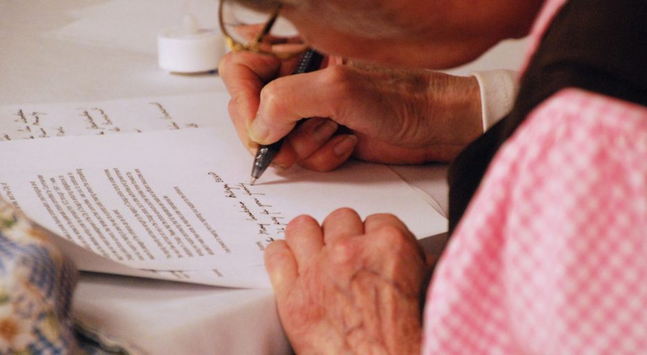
[request] the depth at the black ballpoint pen (centimetres)?
[reply] 81cm.
[request] How far is point 359,266 from me, looking through this camera (centimetres)?
[reply] 67cm.
[request] How much more distant than point 285,249 is point 291,182 (centimetres)?
[reply] 11cm.
[request] 100cm — is point 526,173 closer than that to the camera?
[reply] Yes.
[request] Could you tell me how far apart point 291,182 and the black ballpoint pen at 274,148 really are (centimetres)?
[reply] 3cm.
[request] distance from point 285,249 to point 359,266 (centimetres)?
[reply] 5cm.
